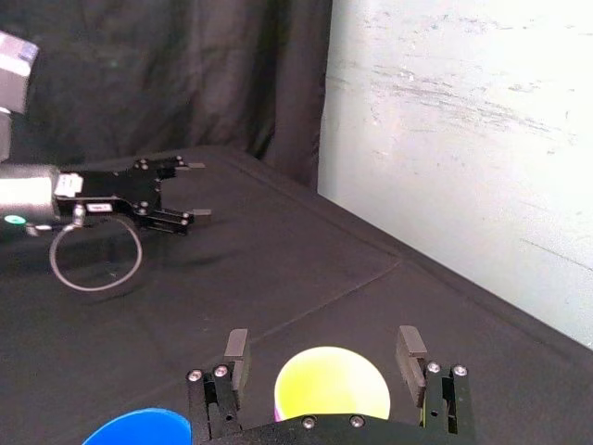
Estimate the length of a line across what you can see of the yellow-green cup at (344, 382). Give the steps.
Actual span ~ 6.3 cm
Edge pixels: (276, 384), (385, 382)
Span in the image = sqrt((385 - 276)**2 + (384 - 382)**2) = 109 px
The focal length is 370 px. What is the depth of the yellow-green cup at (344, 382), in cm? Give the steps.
Depth = focal length * actual span / span in the image = 370 * 6.3 / 109 = 21.4 cm
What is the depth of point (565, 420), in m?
0.294
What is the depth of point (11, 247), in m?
0.470
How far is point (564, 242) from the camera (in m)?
0.590
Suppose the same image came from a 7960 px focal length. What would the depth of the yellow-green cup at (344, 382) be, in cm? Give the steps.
Depth = focal length * actual span / span in the image = 7960 * 6.3 / 109 = 460.1 cm
